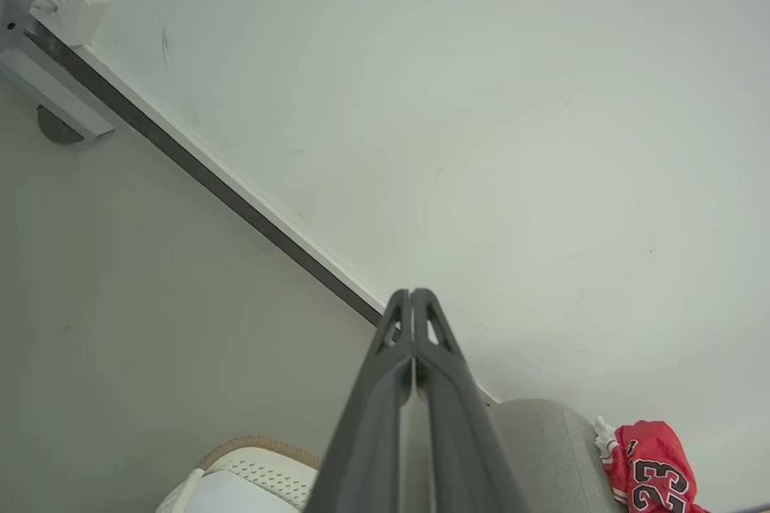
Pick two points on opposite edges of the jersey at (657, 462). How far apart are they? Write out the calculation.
Actual size ≈ 12.0 cm
Edge pixels: (610, 479), (684, 453)
Apparent size = √((684 − 610)² + (479 − 453)²) = 78 px
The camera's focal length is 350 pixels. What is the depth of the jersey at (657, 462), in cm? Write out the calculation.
Distance = focal length × actual size ÷ apparent size = 350 × 12.0 ÷ 78 = 53.8 cm
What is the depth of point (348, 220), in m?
0.70
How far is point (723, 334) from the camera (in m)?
0.78
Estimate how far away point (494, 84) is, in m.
0.54
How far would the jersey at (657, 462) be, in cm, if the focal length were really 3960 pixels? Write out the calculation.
Distance = focal length × actual size ÷ apparent size = 3960 × 12.0 ÷ 78 = 609.2 cm
